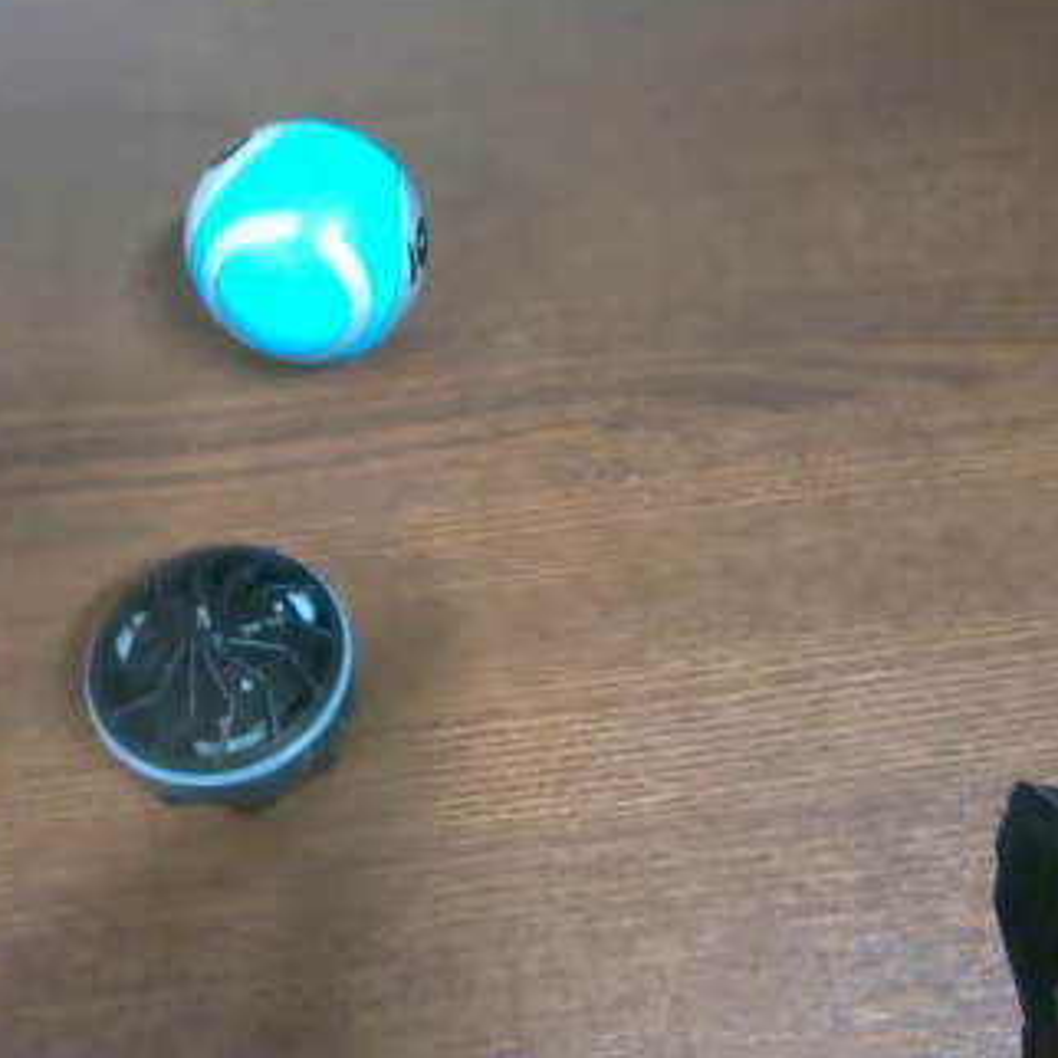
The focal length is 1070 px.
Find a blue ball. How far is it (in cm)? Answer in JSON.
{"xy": [307, 225], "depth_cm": 24.5}
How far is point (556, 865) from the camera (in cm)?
20.6
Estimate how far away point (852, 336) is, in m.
0.29
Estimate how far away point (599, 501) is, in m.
0.26
